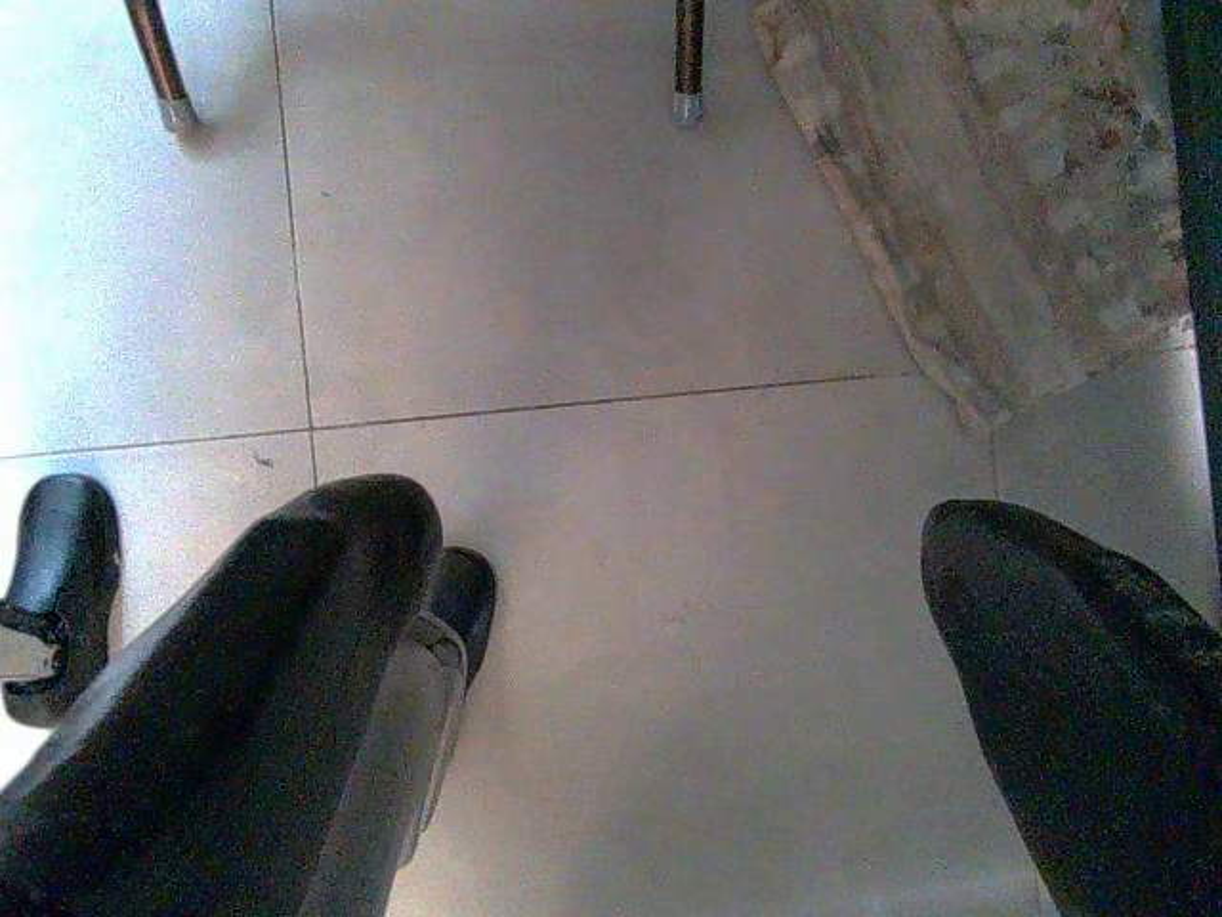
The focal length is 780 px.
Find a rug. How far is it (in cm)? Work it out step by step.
Location: (993, 172)
Endpoints: (844, 217), (1176, 181)
Span in the image = √((1176 − 844)² + (217 − 181)²) = 334 px
Physical span ≈ 29.9 cm
Depth = focal length × physical span ÷ span in the image = 780 × 29.9 ÷ 334 = 69.8 cm
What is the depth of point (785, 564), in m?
0.653
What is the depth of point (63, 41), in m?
0.590
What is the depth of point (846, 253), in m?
0.661
